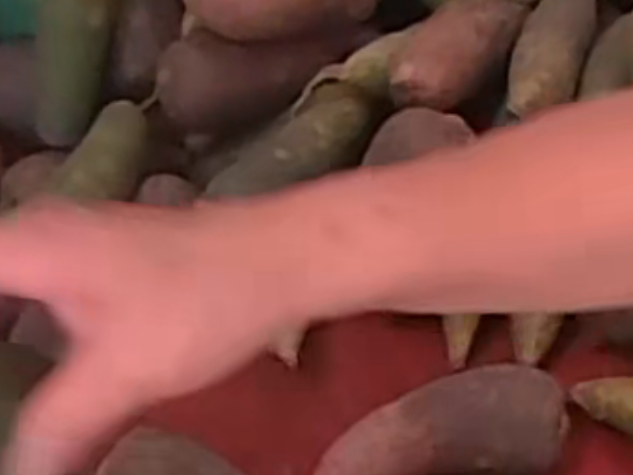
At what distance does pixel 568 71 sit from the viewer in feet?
2.804

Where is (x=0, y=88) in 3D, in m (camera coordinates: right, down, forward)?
(-0.262, -0.121, 0.975)

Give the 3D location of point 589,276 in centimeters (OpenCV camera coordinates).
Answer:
(9.3, 1.4, 37.9)

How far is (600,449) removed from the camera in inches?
31.68

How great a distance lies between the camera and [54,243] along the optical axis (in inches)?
13.77

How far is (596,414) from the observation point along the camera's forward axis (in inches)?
32.22

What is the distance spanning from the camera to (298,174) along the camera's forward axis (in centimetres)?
84.7

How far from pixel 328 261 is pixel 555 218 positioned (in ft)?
0.249

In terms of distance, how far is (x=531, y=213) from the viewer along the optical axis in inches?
14.33

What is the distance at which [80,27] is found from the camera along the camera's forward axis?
905 millimetres

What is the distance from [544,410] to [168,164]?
403mm

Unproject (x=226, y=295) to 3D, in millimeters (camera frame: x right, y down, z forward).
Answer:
(-27, 18, 346)

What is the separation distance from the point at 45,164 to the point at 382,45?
0.282 meters

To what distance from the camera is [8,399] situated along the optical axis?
359 mm

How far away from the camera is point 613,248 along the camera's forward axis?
370 mm
